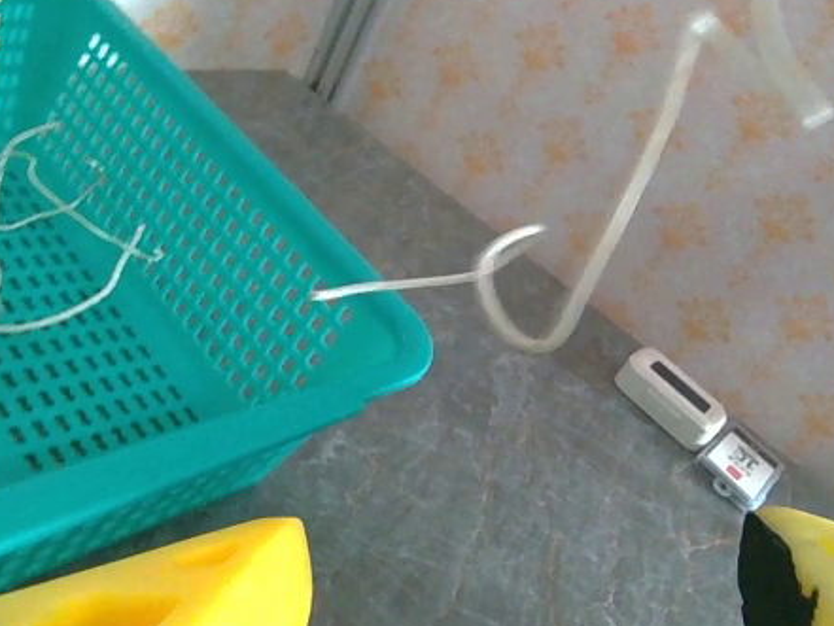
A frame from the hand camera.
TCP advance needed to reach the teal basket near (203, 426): 11.7 centimetres
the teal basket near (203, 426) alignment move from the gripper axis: left: 10.0 centimetres; down: 7.1 centimetres
